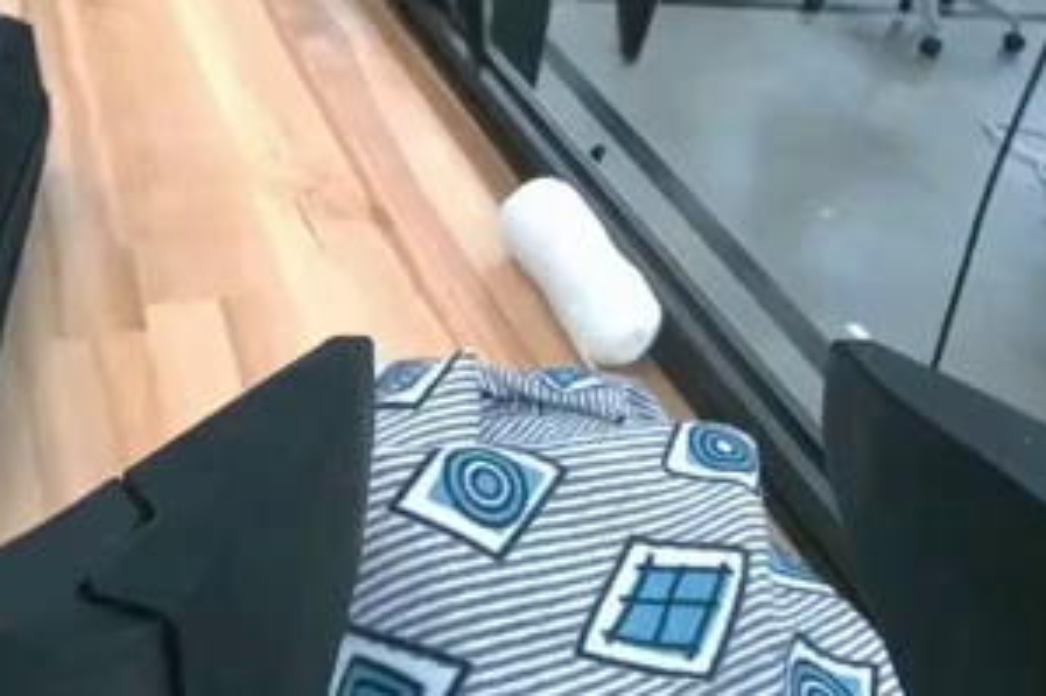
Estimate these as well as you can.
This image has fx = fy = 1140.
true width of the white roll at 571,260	2.8 cm
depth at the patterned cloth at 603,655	13.4 cm
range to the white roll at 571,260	37.5 cm
